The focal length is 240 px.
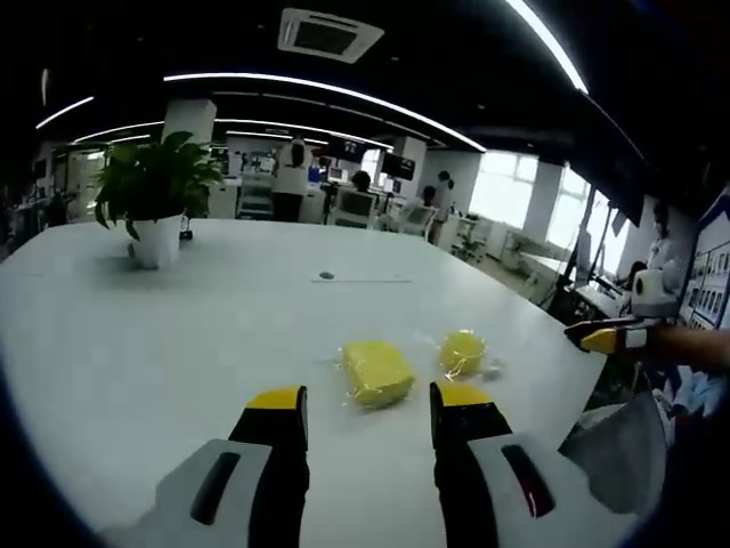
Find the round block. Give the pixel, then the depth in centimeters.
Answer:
[462, 352], 35.7 centimeters

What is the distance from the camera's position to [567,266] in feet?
2.63

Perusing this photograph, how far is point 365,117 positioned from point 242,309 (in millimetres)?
6190

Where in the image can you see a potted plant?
(154, 200)

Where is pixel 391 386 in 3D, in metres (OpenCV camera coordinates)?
(0.028, 0.138, 0.275)

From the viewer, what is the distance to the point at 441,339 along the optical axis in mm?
448

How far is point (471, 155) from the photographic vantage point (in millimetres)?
5361

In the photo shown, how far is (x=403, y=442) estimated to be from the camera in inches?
9.01

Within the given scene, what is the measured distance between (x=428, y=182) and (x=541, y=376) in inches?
279.57

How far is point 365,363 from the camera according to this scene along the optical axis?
295 mm

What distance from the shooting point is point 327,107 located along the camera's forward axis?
4.80 m

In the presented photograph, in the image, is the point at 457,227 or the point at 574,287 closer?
the point at 574,287

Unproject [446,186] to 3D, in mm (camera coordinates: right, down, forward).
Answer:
(1214, -1371, 3476)

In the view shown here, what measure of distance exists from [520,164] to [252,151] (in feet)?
22.01

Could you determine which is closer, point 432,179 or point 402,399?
point 402,399

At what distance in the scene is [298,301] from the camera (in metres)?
0.47

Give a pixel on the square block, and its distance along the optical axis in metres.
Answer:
[376,372], 0.285 metres

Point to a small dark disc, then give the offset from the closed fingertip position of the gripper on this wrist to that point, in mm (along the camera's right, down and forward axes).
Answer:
[327, 275], offset (-104, -47, 495)

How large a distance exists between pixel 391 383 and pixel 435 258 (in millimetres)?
802

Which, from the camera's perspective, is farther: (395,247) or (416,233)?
(416,233)

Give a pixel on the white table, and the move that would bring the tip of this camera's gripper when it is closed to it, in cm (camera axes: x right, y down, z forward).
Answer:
(171,343), offset (-29.8, 5.4, 14.1)

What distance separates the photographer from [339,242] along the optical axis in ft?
3.06
